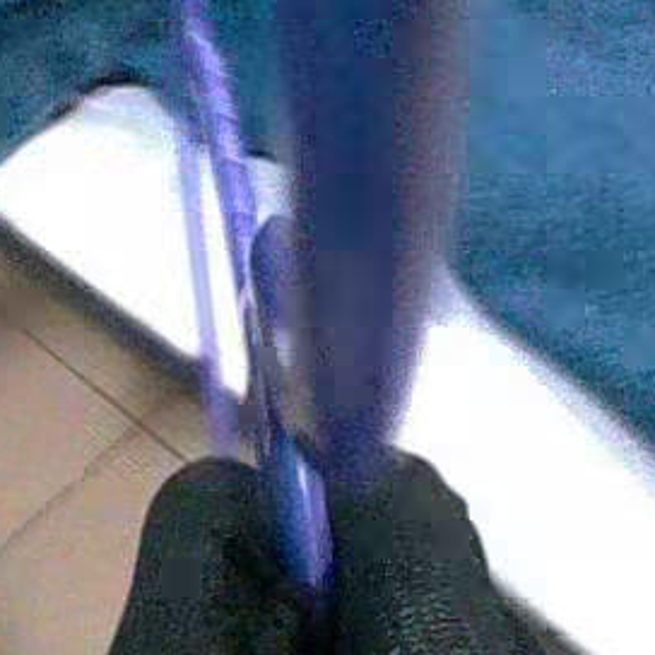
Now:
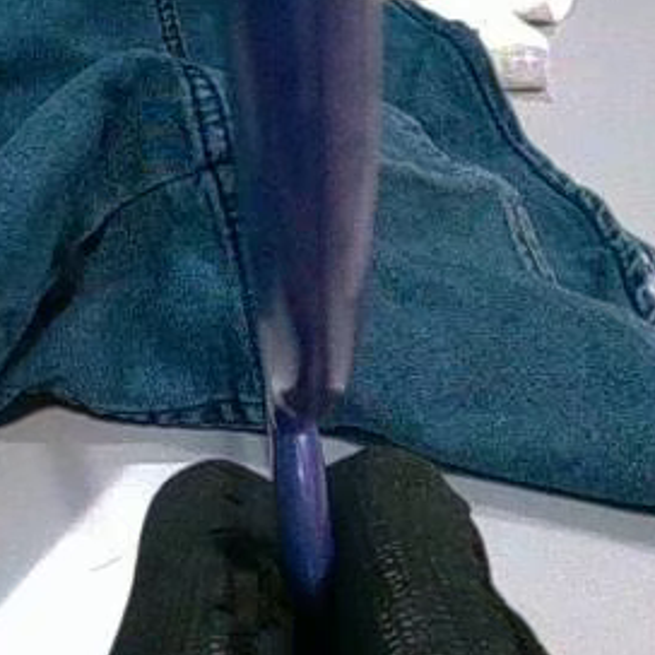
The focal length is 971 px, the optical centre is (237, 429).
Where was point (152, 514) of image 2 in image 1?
on the gripper
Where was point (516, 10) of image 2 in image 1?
out of view
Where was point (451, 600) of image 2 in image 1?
on the gripper
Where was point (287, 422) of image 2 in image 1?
on the gripper
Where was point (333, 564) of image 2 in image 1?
on the gripper
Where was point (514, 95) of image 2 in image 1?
out of view
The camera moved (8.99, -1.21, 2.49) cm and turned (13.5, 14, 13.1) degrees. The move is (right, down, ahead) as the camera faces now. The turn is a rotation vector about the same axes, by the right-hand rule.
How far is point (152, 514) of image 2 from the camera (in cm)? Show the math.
Match in image 1: it moves with the camera, so can't triangulate
Depth ≈ 8.2 cm
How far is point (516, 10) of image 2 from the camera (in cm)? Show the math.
Match in image 1: out of view, so can't triangulate
Depth ≈ 47.7 cm
